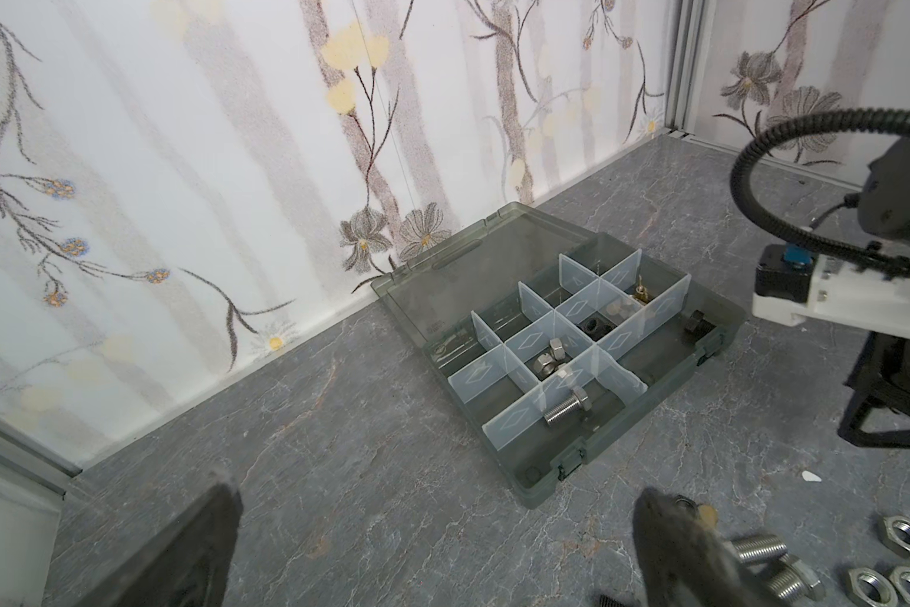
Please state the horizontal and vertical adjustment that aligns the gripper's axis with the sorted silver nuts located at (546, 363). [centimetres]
right 12.4; down 18.1
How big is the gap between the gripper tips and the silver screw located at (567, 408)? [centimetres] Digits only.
35.1
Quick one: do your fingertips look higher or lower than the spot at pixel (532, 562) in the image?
higher
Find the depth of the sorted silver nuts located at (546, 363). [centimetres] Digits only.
42.3
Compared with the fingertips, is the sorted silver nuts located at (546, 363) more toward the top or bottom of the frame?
top
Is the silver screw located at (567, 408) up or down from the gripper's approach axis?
down
